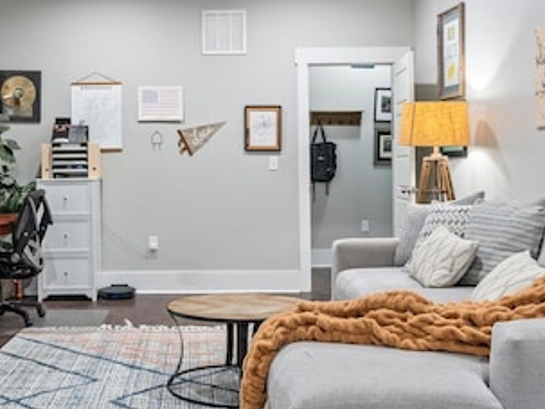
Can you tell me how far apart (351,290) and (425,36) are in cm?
285

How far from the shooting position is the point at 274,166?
6.33 metres

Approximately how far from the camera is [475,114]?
4944 mm

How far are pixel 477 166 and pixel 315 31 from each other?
80.0 inches

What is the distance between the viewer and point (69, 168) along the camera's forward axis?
5.87 metres

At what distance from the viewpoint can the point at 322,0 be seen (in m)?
6.30

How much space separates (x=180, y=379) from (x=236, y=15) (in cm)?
357

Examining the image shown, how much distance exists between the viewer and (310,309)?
250cm

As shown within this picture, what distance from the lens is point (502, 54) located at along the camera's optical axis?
179 inches

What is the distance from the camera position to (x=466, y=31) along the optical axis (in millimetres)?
5123

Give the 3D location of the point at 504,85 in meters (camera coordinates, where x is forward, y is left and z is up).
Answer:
(4.53, -1.34, 0.70)

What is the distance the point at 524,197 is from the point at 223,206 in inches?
105

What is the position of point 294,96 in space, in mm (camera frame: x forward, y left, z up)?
(6310, -172, 904)

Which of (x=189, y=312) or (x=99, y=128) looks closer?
(x=189, y=312)

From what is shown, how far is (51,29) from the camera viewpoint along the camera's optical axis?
19.9ft

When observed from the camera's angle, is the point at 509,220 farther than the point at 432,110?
No

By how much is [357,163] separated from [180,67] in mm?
2708

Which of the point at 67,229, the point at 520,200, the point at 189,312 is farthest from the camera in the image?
the point at 67,229

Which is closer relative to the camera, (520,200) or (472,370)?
(472,370)

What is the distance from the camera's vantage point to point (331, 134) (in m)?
8.26

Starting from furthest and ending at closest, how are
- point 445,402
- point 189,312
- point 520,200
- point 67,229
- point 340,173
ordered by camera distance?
point 340,173, point 67,229, point 520,200, point 189,312, point 445,402

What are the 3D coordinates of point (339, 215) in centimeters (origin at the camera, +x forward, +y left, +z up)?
(824, -70, -11)

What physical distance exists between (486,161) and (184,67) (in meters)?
2.63
